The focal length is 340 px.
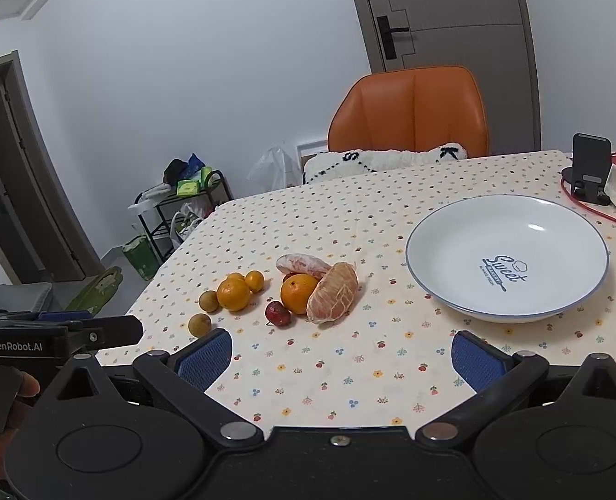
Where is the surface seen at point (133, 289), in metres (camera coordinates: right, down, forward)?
(-1.214, 0.267, 2.162)

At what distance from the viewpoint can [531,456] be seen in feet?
0.133

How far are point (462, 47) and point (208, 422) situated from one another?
1.874 metres

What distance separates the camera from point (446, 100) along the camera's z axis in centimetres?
77.0

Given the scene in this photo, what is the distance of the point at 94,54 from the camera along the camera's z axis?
174.1 centimetres

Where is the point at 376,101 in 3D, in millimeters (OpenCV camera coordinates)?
(190, -427, 908)

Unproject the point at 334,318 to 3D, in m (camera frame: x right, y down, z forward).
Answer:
(0.025, 0.066, 0.328)

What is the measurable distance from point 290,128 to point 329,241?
5.059ft

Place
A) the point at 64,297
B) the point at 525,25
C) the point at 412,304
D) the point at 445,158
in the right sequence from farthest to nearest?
the point at 64,297 > the point at 525,25 > the point at 445,158 > the point at 412,304

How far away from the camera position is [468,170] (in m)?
0.542

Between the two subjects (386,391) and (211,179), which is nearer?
(386,391)

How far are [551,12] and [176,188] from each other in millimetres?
2221

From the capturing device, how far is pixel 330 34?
1518 mm

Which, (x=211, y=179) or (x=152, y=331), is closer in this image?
(x=152, y=331)

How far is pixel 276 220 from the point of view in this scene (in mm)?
576

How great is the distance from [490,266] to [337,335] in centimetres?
17.2

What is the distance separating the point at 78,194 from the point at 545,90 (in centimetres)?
327.9

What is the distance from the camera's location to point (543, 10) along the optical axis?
1.003 meters

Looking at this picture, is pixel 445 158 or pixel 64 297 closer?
pixel 445 158

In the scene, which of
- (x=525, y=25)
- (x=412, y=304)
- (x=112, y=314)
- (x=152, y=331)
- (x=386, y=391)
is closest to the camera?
(x=386, y=391)

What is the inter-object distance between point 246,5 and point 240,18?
8.2 cm

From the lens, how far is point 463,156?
2.370 feet

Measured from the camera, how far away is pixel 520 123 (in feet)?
4.992
